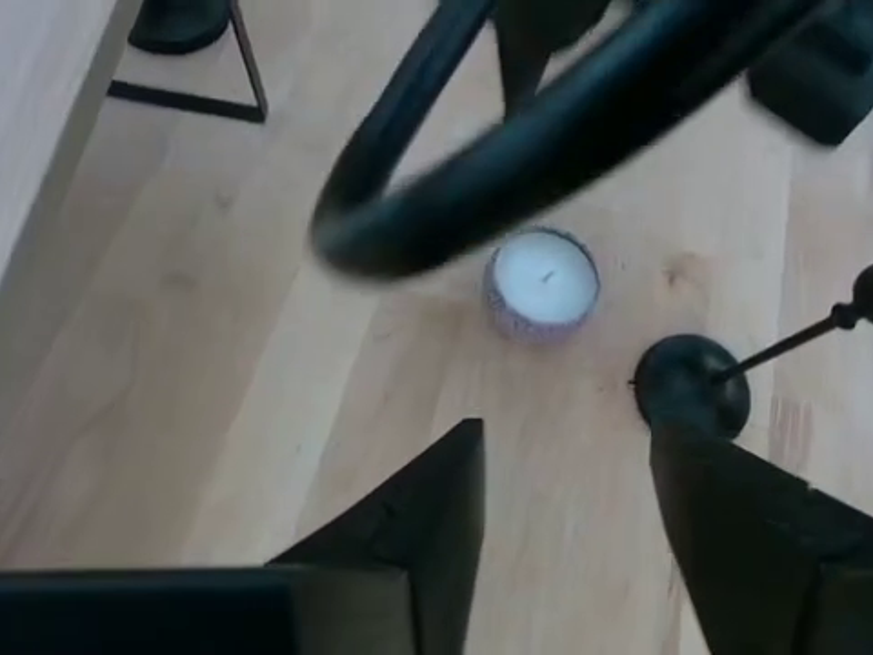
> Is the round purple-patterned tin at pixel (544, 282) located at a straight-line distance of at most 5 in from the gripper's fingertips? Return a boolean.
False
> how far and which way, in camera directions (left/right, up/down, forward/back), is the speckled white cup at pixel (531, 330) from the round purple-patterned tin at pixel (544, 282)? Answer in inches. Round it.
Left 0 in; down 1 in; forward 0 in
